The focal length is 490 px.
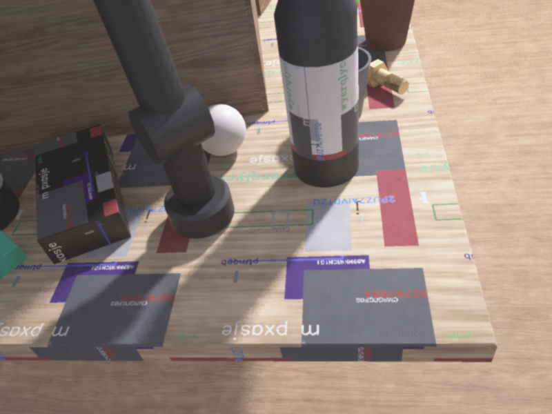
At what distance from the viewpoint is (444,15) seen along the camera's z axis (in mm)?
2526

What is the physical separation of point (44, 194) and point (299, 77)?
12.18 inches

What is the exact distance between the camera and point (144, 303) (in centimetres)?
46.7

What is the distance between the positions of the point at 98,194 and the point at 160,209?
0.226ft

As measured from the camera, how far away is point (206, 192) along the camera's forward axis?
1.630 feet

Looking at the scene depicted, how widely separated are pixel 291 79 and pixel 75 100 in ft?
1.050

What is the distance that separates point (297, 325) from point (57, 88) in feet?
1.414

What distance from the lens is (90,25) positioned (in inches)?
22.21

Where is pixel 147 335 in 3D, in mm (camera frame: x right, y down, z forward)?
(-116, 116, 442)

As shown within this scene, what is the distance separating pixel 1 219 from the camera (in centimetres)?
56.2

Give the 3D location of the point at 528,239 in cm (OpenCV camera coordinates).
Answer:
(75.6, 9.8, 146.4)

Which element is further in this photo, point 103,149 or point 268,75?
point 268,75

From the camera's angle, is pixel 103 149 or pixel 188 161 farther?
pixel 103 149

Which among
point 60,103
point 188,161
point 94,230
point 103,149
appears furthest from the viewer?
point 60,103

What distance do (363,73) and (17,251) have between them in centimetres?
43.0

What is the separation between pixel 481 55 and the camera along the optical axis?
2212 mm

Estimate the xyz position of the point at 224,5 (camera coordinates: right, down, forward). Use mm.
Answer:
(-59, -231, 560)

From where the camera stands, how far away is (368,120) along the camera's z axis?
62.5 cm

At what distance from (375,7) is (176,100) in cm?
39.7

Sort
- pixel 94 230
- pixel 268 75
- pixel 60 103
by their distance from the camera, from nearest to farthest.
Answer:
1. pixel 94 230
2. pixel 60 103
3. pixel 268 75

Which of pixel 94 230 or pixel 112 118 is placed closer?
pixel 94 230

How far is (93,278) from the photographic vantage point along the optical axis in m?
0.498

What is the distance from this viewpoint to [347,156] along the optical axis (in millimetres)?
525
